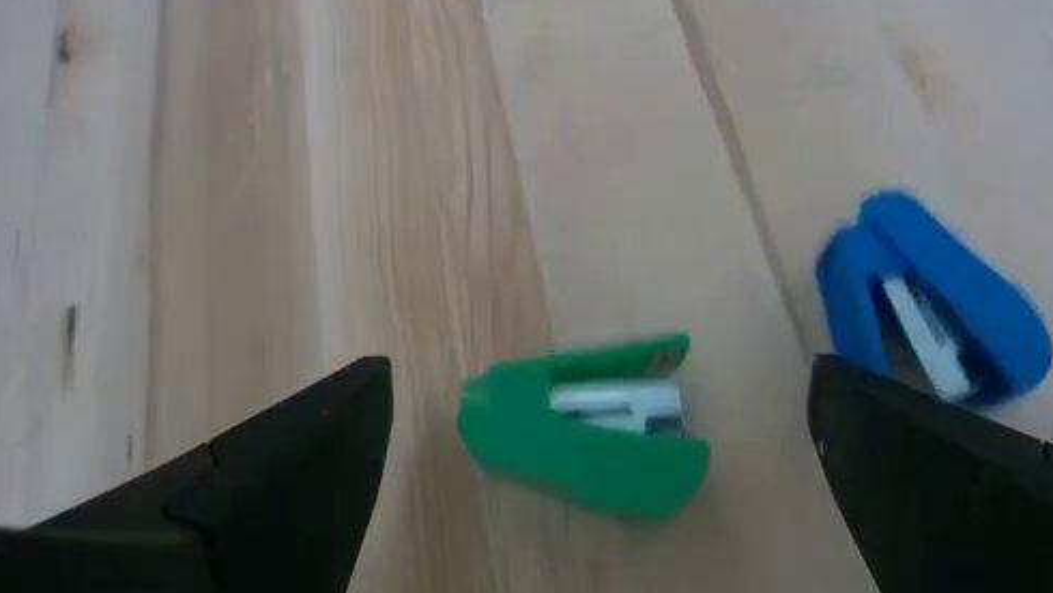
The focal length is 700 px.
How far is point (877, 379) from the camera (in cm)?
9.5
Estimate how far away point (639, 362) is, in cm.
11.8
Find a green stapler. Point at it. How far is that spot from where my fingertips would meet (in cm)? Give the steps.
Where the fingertips would meet: pixel (606, 386), depth: about 11.0 cm
Green stapler: pixel (585, 426), depth: about 10.8 cm
Ahead = object depth - fingertip depth = 10.8 - 11.0 = -0.2 cm
Right of the fingertips: about -0.3 cm
Down from the fingertips: about 0.6 cm
Straight-line distance = sqrt(ahead^2 + right^2 + down^2) = sqrt((-0.2)^2 + (-0.3)^2 + 0.6^2) = 0.7 cm
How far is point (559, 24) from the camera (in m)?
0.162
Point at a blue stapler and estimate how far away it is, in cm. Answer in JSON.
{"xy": [931, 301], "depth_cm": 11.4}
